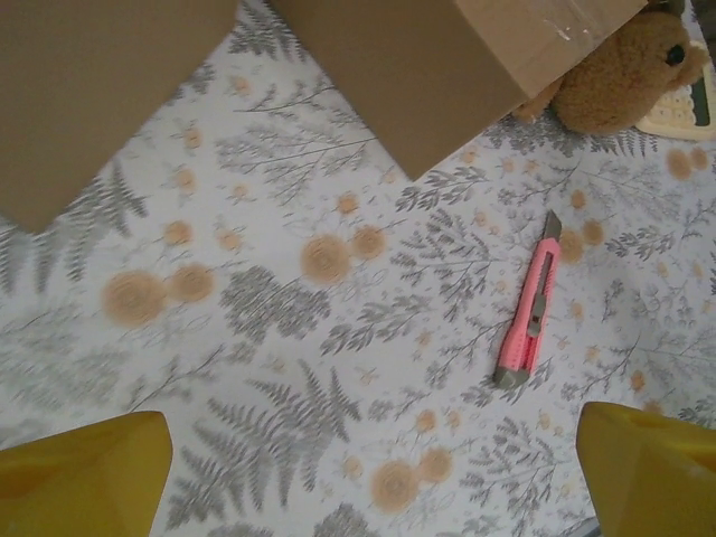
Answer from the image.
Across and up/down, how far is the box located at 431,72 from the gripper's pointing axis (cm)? right 4.4 cm, up 6.4 cm
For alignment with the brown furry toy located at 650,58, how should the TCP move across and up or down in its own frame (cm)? right 25.5 cm, up 7.3 cm
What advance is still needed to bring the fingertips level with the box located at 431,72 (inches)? ~10.0 in
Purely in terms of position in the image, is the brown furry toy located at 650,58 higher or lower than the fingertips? higher
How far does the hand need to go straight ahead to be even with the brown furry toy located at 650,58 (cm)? ~36.0 cm
